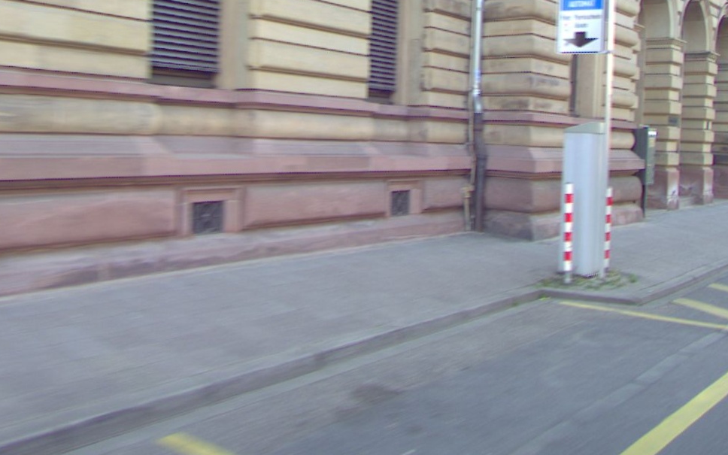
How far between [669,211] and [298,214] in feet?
34.1

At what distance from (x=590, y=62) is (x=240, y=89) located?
292 inches

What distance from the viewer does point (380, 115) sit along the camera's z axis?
10218 mm

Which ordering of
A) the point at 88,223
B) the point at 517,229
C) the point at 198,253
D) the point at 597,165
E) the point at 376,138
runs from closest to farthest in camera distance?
the point at 88,223
the point at 198,253
the point at 376,138
the point at 517,229
the point at 597,165

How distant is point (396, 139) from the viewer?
10568mm

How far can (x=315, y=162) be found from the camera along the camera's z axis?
8.39 metres

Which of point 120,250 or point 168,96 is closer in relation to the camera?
point 120,250

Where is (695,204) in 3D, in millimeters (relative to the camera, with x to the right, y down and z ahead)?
(7421, -585, 18362)

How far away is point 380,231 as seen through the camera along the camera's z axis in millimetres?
9532

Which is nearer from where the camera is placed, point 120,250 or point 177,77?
point 120,250

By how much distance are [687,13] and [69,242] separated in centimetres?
1532

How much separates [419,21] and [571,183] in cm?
352

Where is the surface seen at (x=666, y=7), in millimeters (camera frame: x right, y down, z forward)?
(6404, -4574, 16717)

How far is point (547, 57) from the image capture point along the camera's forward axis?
11.3 m

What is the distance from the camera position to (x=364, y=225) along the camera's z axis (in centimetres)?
929

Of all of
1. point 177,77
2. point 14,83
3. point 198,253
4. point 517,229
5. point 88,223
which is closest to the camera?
point 14,83

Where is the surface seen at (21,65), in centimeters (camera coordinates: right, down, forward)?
(-279, -125, 568)

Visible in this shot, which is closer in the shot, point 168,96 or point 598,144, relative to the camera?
point 168,96

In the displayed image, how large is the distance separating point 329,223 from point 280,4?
98.8 inches

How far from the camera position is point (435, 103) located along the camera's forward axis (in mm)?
10782

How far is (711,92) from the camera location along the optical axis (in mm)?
19246

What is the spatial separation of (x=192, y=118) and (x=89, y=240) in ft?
6.00

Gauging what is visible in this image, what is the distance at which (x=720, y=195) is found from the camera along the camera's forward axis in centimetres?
2110
